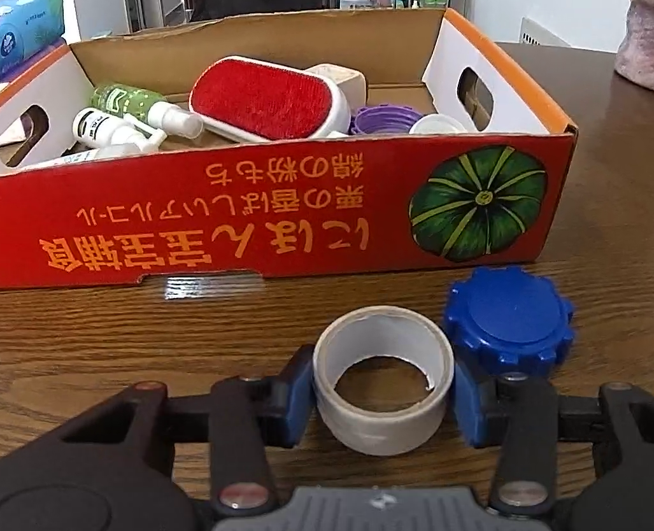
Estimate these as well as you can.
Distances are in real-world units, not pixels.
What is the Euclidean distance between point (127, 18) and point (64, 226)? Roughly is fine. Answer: They're about 3462 mm apart.
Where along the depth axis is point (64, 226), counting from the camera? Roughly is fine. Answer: Around 188 mm.
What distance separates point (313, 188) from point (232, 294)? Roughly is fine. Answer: ~65 mm
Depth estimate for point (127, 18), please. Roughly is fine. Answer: I'd say 2869 mm.
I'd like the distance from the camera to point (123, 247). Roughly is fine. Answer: I'd estimate 198 mm.
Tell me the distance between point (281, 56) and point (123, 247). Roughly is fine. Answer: It's about 231 mm.
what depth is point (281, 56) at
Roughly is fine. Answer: Looks like 357 mm.
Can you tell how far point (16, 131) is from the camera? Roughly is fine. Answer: That's 351 mm.
